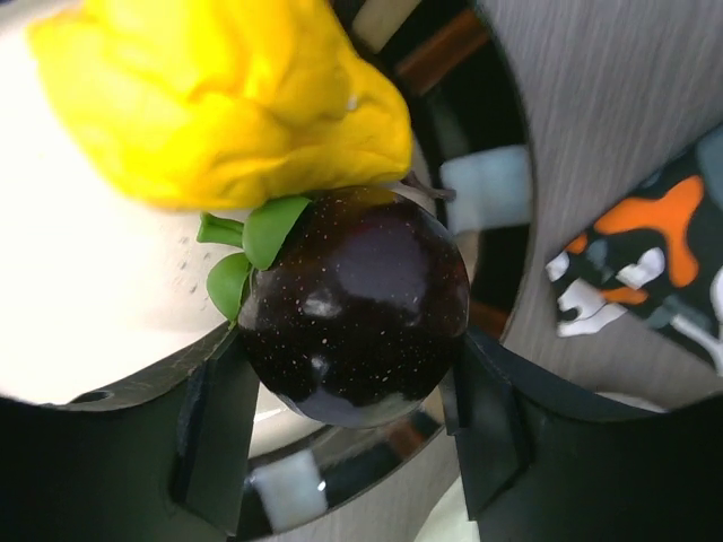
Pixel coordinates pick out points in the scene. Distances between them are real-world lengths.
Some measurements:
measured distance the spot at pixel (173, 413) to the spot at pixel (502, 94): 12.2 cm
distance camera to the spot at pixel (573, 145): 17.6 cm
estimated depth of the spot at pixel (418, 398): 11.2 cm
